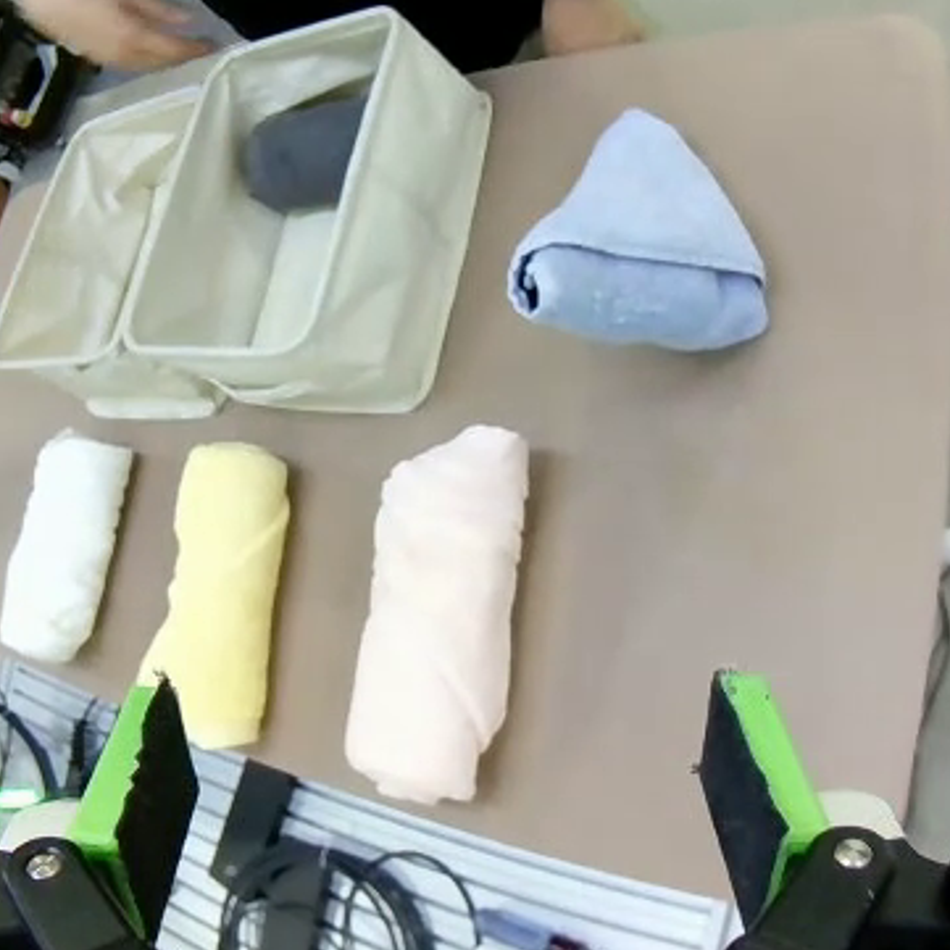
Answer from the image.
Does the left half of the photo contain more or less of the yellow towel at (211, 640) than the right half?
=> More
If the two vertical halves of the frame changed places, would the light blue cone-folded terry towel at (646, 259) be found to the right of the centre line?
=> No
